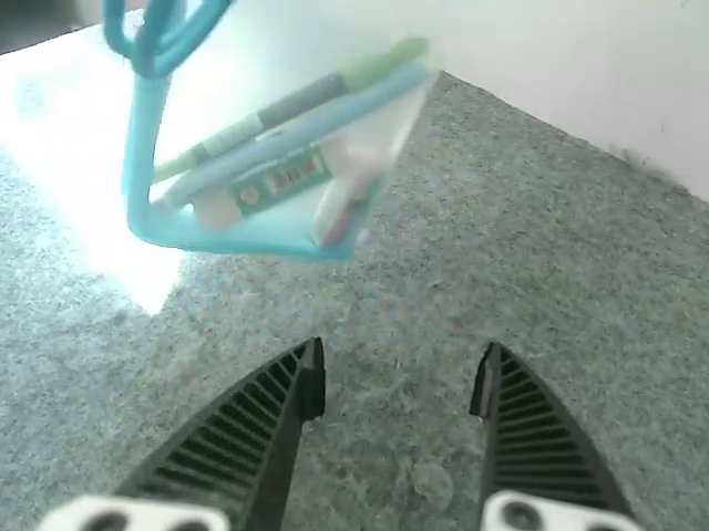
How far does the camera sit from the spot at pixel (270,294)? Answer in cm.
around 32.9 cm
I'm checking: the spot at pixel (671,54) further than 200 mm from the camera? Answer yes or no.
yes
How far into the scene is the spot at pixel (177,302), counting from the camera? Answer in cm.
around 32.2 cm
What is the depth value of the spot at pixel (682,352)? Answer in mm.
around 313 mm
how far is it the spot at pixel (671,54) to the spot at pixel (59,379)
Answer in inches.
around 18.0 in
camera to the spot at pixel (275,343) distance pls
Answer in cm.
around 30.6 cm
